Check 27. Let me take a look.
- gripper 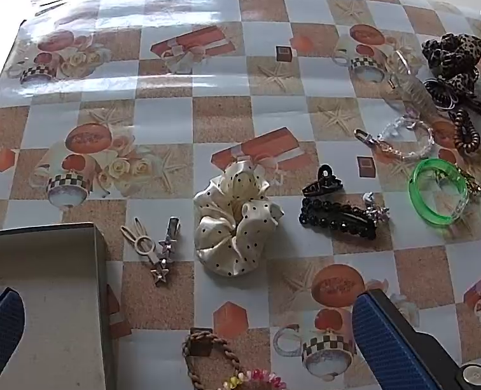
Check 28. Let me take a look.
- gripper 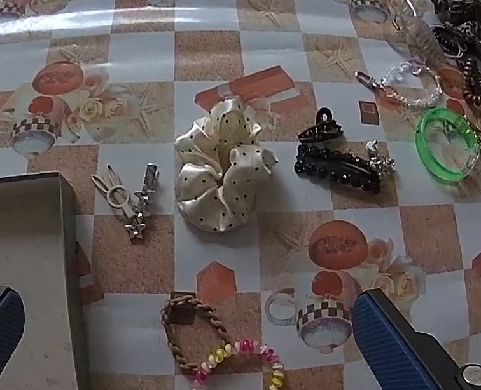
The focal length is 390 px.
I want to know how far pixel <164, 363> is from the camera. I'd estimate 27.8 centimetres.
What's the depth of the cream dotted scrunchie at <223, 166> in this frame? I'd say 31.4 centimetres.
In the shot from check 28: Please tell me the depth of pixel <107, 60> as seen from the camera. Roughly 35.6 centimetres.
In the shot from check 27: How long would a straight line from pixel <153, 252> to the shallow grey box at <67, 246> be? Best guess: 8.2 centimetres.
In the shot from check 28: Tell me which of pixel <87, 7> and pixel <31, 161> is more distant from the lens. That would be pixel <87, 7>.
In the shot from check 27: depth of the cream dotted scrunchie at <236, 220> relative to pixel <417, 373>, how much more The cream dotted scrunchie at <236, 220> is 28.5 centimetres farther back.
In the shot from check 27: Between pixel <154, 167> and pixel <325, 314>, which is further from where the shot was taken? The farther one is pixel <154, 167>.
